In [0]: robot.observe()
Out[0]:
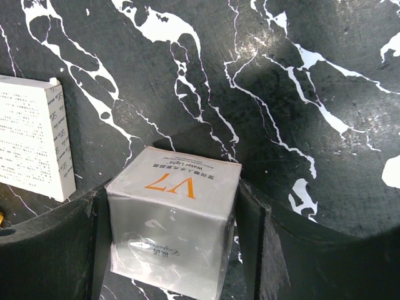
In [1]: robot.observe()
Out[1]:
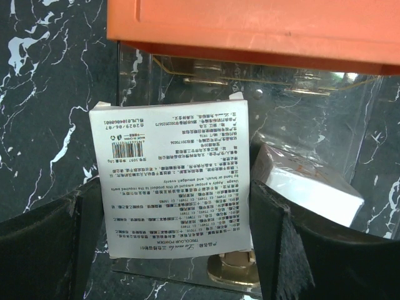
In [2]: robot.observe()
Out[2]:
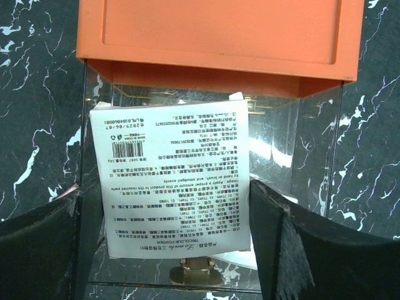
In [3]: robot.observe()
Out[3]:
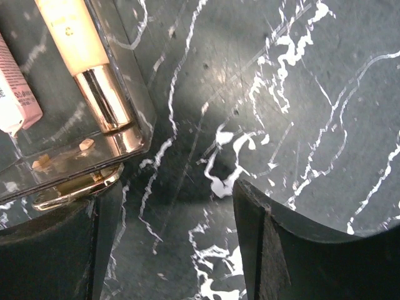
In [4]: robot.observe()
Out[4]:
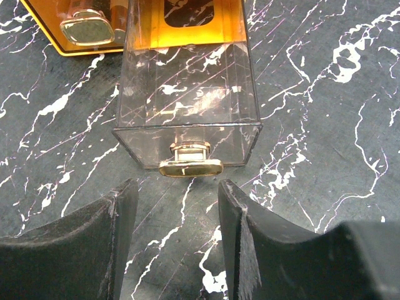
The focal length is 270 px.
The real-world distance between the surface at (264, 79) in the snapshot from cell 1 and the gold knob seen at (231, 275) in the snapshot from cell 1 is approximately 17.9 centimetres.
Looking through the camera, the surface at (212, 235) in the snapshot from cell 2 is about 13.6 centimetres away.
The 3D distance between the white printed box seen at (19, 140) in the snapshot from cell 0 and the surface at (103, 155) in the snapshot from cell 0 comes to 5.7 centimetres.
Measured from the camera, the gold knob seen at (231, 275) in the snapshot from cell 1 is 17.3 centimetres away.
